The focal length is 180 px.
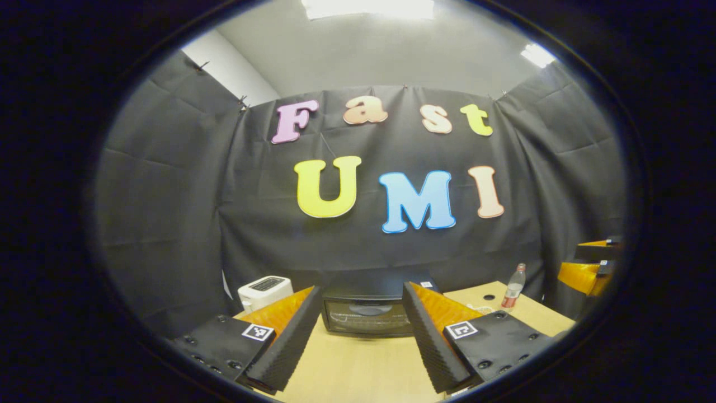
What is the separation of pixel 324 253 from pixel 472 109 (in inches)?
54.91

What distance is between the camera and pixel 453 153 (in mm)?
844

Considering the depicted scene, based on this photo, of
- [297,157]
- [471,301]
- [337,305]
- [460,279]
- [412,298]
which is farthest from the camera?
[297,157]

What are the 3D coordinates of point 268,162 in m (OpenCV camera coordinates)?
(-0.520, -0.280, 0.907)

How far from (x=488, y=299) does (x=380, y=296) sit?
0.528 meters

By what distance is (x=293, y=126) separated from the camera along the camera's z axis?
0.932 meters

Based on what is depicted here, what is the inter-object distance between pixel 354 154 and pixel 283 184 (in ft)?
1.343

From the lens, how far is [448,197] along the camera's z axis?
80.8 cm

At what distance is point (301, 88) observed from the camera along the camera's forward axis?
1918 mm

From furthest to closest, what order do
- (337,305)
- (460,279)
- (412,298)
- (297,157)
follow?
(297,157) → (460,279) → (337,305) → (412,298)

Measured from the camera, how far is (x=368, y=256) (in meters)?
0.798

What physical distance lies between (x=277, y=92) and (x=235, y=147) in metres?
1.826

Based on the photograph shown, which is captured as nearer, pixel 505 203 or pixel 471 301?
pixel 471 301

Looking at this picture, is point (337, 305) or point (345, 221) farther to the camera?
point (345, 221)

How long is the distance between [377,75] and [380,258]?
2.392 m

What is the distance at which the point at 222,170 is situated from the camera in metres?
0.833

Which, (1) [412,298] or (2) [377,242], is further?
(2) [377,242]

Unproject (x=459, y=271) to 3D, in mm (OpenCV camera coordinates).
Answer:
(501, 374, 733)

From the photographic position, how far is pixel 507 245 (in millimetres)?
712

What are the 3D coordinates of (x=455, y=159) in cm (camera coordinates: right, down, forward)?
(52.1, -27.7, 83.6)

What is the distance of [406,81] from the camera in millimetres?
1795

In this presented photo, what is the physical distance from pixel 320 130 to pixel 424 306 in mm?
1036

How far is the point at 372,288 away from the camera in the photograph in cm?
49.6
